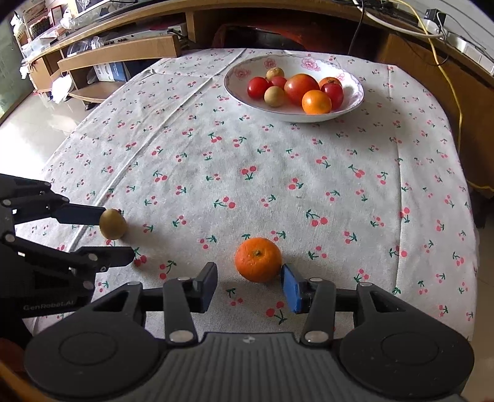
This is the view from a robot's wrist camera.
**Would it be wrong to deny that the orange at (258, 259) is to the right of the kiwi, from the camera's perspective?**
yes

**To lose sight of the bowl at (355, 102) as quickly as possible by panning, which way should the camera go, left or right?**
left

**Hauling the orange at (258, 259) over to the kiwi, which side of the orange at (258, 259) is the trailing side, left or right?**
right

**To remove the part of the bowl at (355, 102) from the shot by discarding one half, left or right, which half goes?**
right

